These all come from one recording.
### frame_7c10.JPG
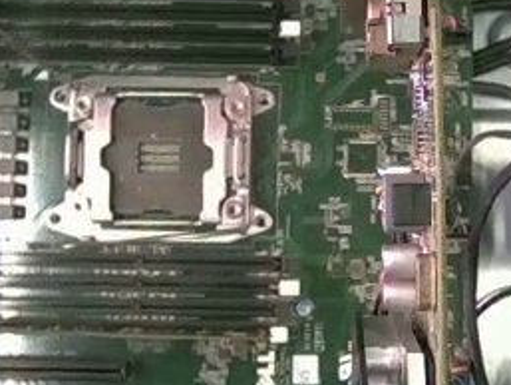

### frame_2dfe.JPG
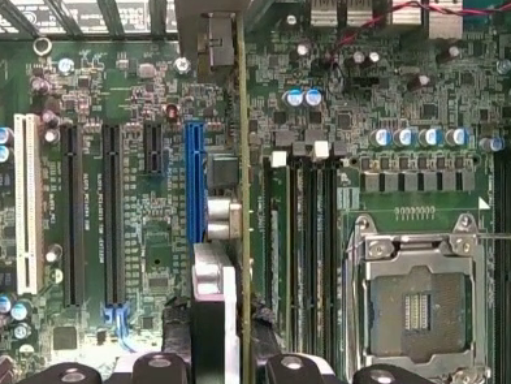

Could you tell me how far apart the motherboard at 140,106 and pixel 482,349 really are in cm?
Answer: Approximately 22.2 centimeters.
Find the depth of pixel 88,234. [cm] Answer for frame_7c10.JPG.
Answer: Approximately 36.8 centimeters.
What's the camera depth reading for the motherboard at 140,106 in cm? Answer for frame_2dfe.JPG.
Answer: Approximately 25.1 centimeters.
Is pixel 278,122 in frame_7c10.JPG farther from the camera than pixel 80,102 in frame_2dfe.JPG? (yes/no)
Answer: Yes.
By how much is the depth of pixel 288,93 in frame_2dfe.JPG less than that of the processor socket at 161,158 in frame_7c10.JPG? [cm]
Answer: 10.8 centimeters.
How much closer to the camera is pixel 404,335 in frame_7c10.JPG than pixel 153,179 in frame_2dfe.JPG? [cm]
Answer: 11.3 centimeters.
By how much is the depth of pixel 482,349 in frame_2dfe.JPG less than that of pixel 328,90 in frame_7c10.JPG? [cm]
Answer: 7.2 centimeters.
